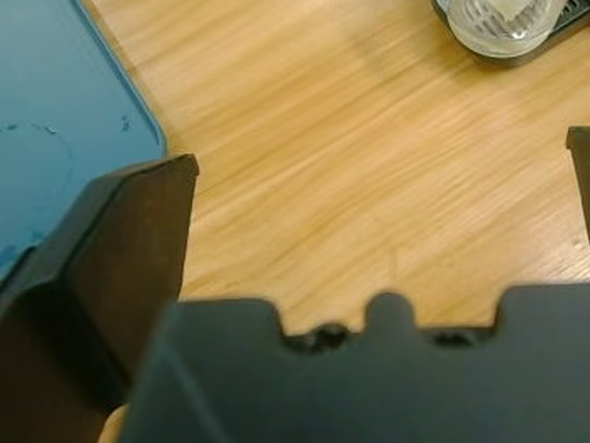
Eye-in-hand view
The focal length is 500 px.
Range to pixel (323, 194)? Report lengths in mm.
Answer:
It's 298 millimeters away.
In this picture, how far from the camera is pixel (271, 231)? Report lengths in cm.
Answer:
It's roughly 30 centimeters from the lens.
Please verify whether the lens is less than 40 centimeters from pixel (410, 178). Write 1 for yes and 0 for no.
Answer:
1
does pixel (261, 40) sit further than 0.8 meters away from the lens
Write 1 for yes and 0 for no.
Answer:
0
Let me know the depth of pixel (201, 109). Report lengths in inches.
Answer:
The depth is 13 inches.
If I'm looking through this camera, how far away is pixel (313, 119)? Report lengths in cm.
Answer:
Its depth is about 31 centimeters.
